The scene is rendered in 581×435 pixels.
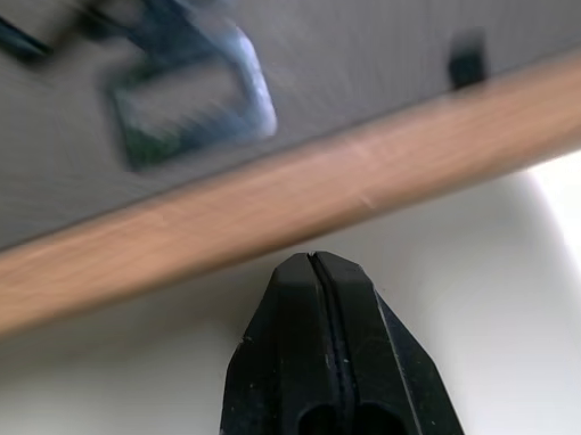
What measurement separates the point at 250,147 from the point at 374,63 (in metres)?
0.026

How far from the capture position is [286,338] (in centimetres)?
6.6

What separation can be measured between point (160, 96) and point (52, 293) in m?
0.040

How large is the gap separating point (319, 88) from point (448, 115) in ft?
0.072

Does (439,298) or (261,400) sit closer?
(261,400)

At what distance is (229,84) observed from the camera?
0.080m

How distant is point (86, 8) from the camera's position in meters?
0.080

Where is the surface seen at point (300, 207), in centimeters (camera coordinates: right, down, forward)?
(0.2, -0.2, 7.7)

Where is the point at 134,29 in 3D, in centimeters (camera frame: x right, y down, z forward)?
(-2.8, -3.5, 8.1)

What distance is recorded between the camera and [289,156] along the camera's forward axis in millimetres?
77

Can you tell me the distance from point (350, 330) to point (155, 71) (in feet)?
0.185

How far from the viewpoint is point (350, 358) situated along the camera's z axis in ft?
0.210

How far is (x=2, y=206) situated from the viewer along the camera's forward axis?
78 millimetres

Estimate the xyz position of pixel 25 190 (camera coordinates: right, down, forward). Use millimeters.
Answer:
(-48, -5, 78)

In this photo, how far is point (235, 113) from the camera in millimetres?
79

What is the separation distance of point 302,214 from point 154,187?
1.05 inches

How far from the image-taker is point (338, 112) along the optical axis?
0.078 m

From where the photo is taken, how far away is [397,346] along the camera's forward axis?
68 millimetres

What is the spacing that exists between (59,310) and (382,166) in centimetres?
6.2
